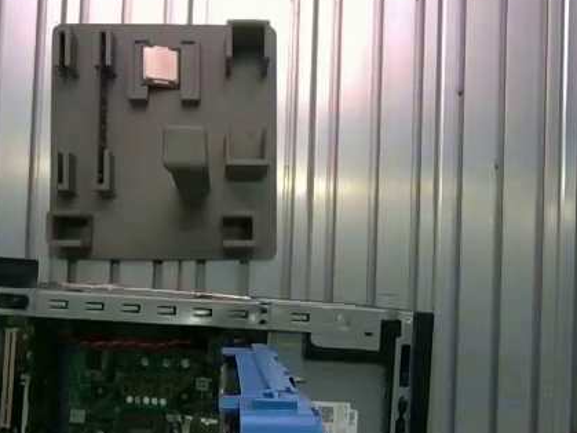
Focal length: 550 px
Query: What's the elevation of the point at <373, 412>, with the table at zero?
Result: Its height is 162 millimeters.
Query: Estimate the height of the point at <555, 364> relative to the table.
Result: Its height is 0 millimeters.
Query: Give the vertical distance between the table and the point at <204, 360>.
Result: It's 20 millimeters up.
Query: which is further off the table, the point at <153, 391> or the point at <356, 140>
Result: It's the point at <153, 391>.
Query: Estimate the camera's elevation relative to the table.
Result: It's 511 millimeters up.
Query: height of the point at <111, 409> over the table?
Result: It's 21 millimeters up.
